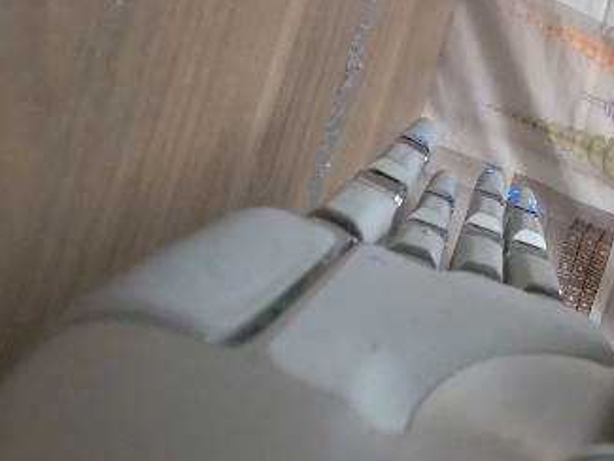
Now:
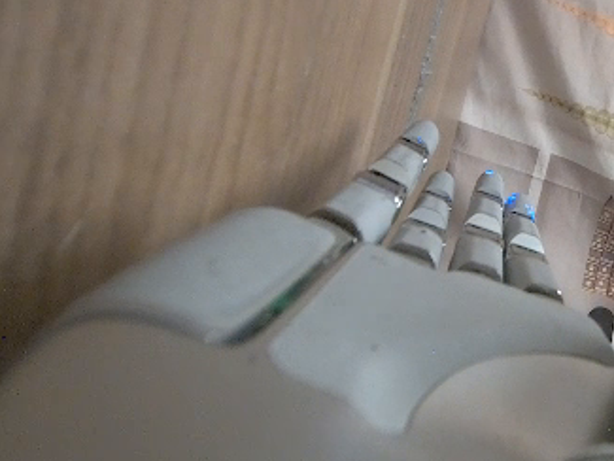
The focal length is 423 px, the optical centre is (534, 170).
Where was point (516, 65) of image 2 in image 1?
[478, 78]
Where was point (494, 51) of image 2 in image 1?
[454, 64]
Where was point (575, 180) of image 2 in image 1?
[539, 200]
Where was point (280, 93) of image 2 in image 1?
[61, 17]
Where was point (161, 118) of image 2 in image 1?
out of view
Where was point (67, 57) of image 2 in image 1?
out of view
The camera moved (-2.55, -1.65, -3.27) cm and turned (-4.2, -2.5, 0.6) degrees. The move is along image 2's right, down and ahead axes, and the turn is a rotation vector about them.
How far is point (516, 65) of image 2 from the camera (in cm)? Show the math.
Match in image 1: (478, 78)
Lens distortion: small, but non-square pixels can throw off triangulation
Depth by eye ≈ 55.6 cm
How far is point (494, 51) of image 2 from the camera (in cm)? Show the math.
Match in image 1: (454, 64)
Lens distortion: small, but non-square pixels can throw off triangulation
Depth by eye ≈ 55.4 cm
